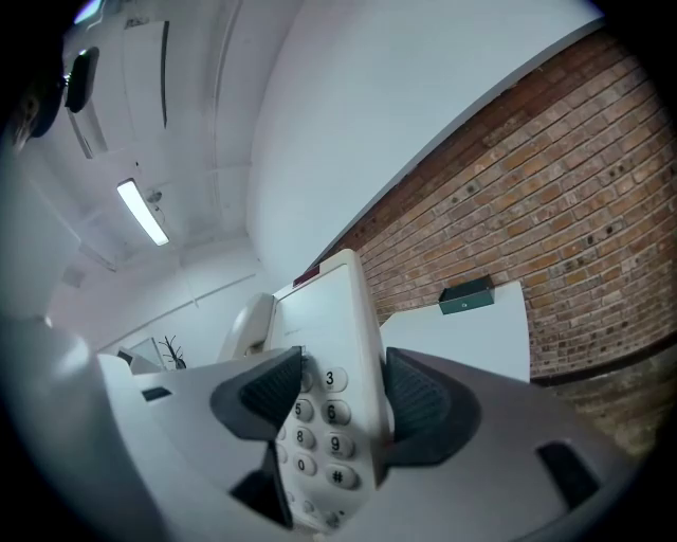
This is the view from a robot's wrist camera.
camera-to-table seen at 465,340 distance - 47 centimeters
point 204,358 depth value - 206 centimeters
